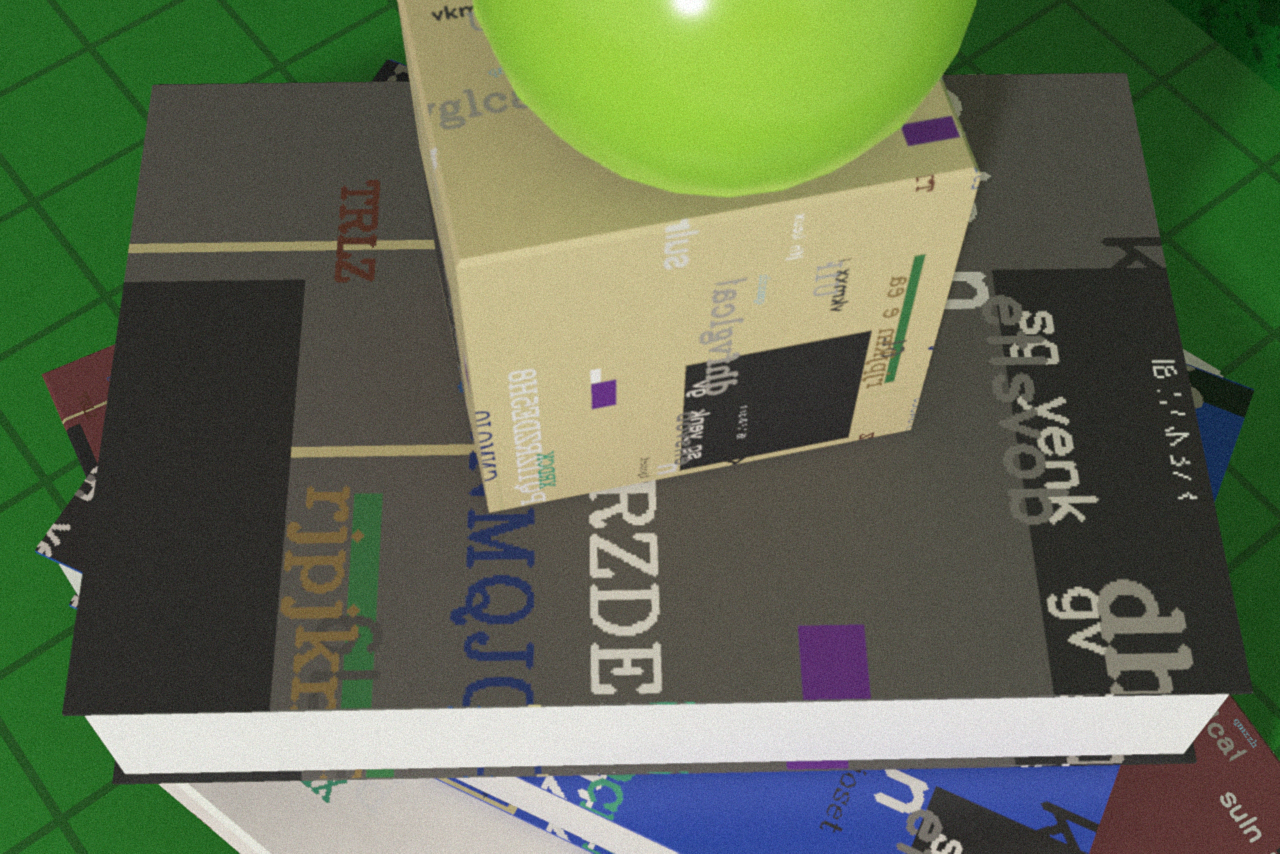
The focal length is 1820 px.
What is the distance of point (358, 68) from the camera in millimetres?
549

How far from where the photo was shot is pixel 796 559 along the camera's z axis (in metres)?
0.287

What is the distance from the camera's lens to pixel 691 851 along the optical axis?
0.972 feet

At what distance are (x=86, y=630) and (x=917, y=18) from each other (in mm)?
160

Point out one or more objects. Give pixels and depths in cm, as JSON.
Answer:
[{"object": "box", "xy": [670, 287], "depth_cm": 24.6}]

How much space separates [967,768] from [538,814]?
0.076 metres

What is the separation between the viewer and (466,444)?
0.297 m

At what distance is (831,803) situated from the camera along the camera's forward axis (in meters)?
0.300

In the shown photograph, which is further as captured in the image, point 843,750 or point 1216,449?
point 1216,449

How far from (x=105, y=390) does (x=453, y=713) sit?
0.161 m

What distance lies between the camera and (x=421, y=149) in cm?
27.8

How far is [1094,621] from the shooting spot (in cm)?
28.2

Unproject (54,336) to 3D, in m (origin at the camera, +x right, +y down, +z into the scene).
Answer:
(-0.161, -0.025, 0.500)

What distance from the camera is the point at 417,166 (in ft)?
1.068

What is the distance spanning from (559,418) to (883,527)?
57mm

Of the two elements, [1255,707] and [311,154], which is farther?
[1255,707]

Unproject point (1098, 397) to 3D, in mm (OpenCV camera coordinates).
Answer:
(76, -5, 302)

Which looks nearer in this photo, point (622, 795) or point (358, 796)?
point (622, 795)
